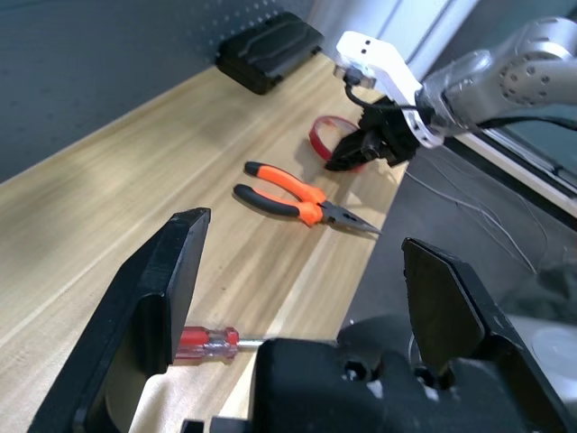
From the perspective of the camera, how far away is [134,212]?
12.42 inches

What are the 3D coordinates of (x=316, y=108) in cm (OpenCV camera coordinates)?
(4.2, -15.3, 49.6)

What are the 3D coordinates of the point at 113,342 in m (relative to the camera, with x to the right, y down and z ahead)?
(-0.032, 0.023, 0.066)

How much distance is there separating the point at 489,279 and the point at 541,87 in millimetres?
1102

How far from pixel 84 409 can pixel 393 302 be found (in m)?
1.064

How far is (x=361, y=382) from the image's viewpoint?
0.196 feet

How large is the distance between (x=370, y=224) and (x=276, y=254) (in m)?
0.112

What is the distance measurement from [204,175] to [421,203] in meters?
1.171

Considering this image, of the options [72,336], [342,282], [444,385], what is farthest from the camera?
[342,282]

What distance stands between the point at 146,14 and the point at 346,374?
0.354 meters

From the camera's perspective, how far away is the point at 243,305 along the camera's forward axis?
11.16 inches

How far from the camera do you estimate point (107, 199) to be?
316mm

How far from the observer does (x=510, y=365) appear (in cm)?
7.6

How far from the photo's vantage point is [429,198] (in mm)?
1403

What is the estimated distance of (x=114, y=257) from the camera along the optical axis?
11.18 inches

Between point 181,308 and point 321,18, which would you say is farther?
point 321,18

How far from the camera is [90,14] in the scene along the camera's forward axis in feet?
0.862

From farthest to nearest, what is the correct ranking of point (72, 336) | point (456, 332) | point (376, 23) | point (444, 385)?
1. point (376, 23)
2. point (72, 336)
3. point (456, 332)
4. point (444, 385)

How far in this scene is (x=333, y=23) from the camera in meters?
0.855

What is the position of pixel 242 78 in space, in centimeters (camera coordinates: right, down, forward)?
(-5.9, -18.5, 46.9)

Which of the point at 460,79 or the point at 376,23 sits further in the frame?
the point at 376,23

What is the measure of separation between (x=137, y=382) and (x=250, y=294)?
216mm

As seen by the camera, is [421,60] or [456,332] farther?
[421,60]
